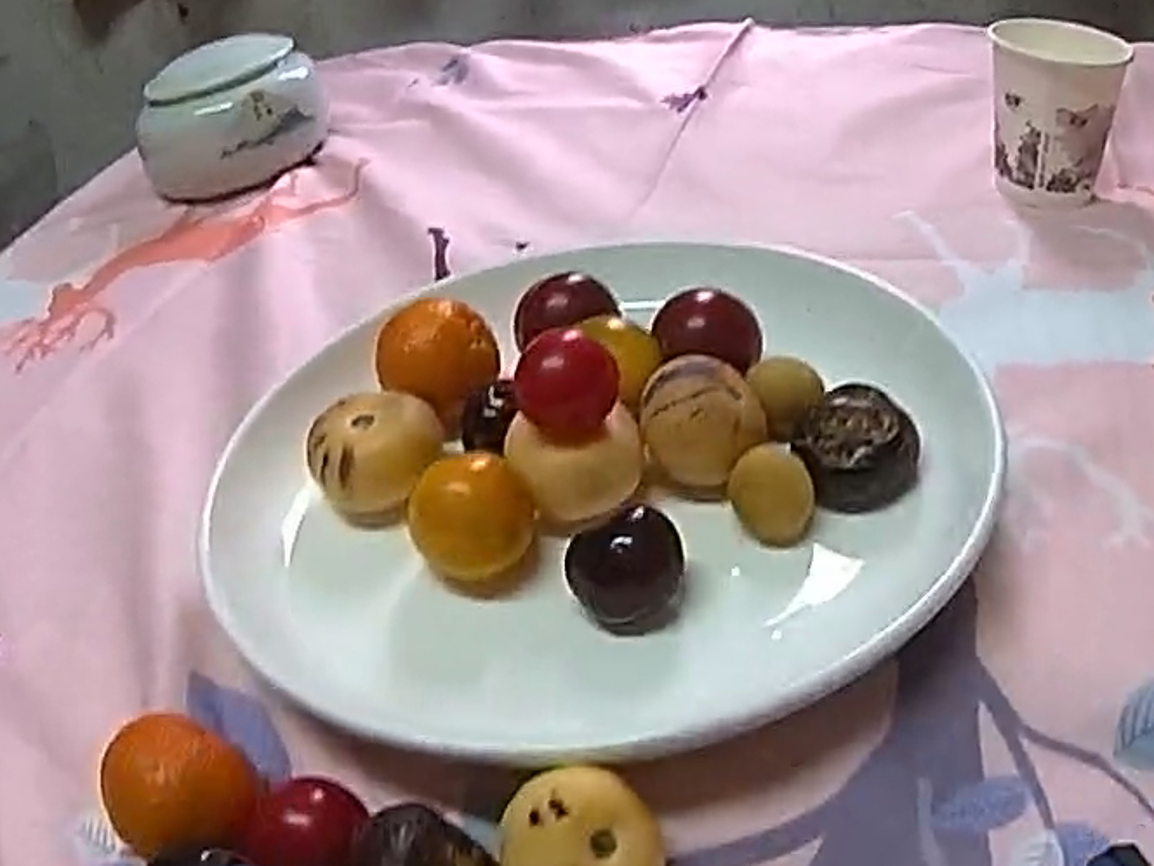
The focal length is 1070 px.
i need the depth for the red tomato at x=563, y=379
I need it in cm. 31.2 cm or so.
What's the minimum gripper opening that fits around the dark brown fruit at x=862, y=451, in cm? About 3.6 cm.
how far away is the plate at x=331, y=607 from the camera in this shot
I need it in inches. Roughly 12.7 in from the viewpoint.
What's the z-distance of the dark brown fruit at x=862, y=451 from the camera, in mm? The depth is 323 mm.
